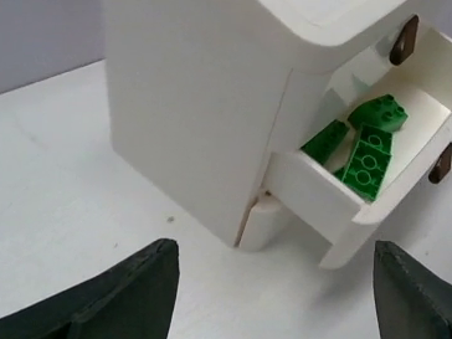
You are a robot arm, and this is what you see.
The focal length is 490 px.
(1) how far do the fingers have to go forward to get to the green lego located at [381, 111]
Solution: roughly 27.9 cm
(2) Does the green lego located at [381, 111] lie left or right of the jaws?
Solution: right
